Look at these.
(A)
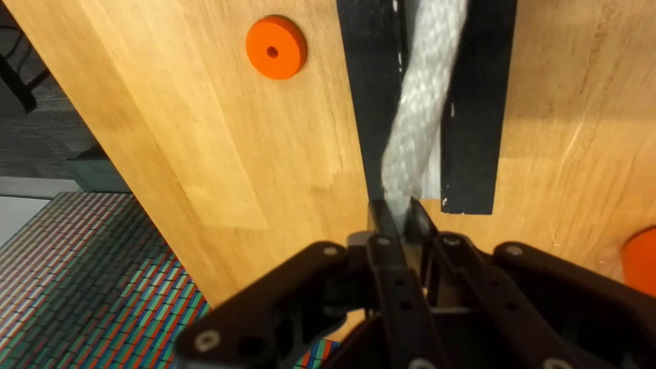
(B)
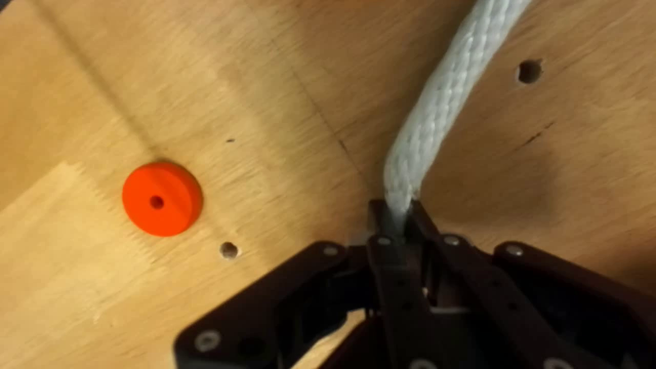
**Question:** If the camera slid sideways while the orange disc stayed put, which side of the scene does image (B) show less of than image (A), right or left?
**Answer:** Left

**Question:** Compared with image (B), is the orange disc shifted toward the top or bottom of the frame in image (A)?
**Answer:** Top

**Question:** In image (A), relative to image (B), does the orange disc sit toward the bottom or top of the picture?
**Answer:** Top

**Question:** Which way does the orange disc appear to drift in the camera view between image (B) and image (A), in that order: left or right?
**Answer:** Right

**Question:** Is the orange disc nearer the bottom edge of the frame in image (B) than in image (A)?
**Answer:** Yes

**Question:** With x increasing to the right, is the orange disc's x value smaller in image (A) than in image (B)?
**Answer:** No

